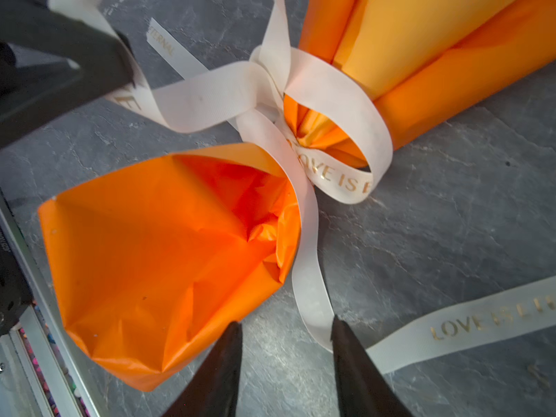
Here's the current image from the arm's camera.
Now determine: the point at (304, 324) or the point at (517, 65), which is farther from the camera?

the point at (304, 324)

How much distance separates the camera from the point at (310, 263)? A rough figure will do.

about 0.19 m

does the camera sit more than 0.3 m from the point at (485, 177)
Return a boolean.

false

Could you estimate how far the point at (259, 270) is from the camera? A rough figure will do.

about 0.15 m

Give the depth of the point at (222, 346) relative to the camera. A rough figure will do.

about 0.08 m

